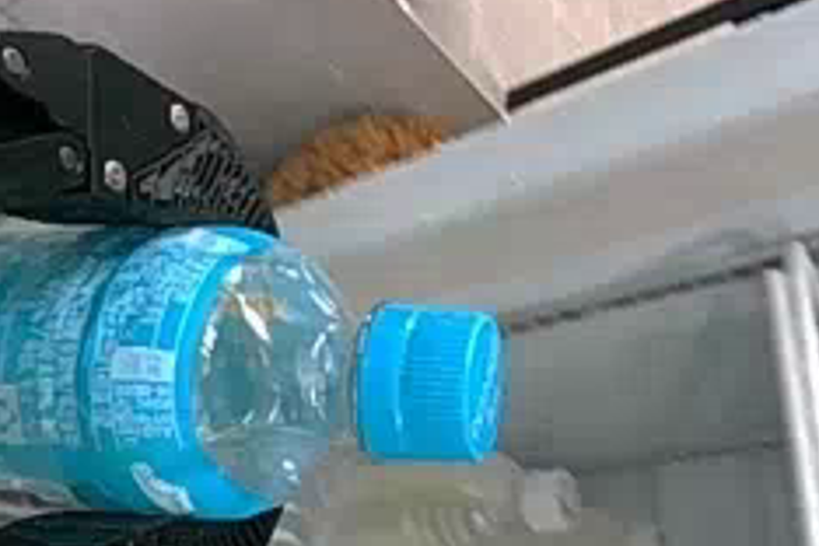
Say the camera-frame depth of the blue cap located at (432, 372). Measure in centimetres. 14.7 cm
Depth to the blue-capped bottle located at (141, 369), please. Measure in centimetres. 13.2 cm
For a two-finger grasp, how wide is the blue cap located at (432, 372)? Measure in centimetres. 3.1 cm
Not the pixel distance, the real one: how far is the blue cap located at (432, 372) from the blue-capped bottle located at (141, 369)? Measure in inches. 2.0 in
